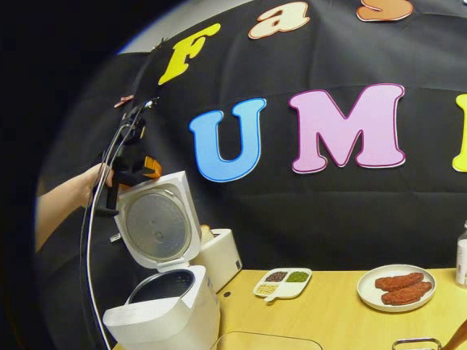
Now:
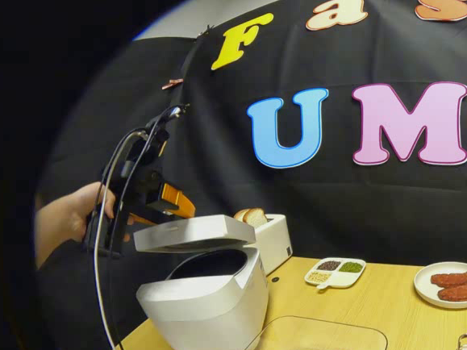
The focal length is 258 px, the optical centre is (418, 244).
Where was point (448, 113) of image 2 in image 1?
[384, 115]
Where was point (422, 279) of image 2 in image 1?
[365, 284]
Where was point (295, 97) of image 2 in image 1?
[234, 109]
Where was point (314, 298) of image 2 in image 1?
[262, 311]
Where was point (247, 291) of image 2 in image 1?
[196, 310]
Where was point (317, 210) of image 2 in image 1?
[261, 221]
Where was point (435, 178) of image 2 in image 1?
[375, 181]
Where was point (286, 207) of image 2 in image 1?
[232, 220]
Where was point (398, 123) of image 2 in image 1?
[335, 129]
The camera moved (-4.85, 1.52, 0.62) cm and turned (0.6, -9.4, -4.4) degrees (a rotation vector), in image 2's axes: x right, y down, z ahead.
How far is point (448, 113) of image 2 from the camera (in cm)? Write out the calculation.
In image 1: (384, 115)
Lens distortion: too large to triangulate
Estimated depth ≈ 68.2 cm
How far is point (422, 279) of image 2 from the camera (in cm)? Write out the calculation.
In image 1: (365, 284)
Lens distortion: too large to triangulate
Estimated depth ≈ 67.7 cm
